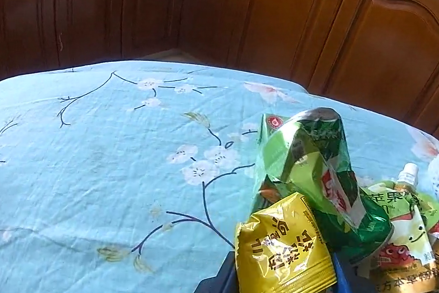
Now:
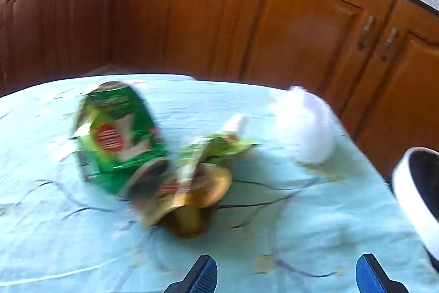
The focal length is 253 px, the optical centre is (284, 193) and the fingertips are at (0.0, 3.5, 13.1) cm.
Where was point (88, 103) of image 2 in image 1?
[305, 135]
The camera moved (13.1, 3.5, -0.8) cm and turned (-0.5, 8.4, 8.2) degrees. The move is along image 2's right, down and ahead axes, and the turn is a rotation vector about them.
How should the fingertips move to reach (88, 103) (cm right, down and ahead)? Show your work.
Match in image 1: (305, 135)
Lens distortion: too large to triangulate
Estimated depth ≈ 13.2 cm
Right of the camera ≈ -14.0 cm
Down from the camera ≈ -6.4 cm
Offset = (right, down, depth) − fingertips = (-14.0, -6.4, 13.2) − (0.0, 3.5, 13.1) = (-14.0, -9.9, 0.1) cm
Would closing now pinch that exact spot? no
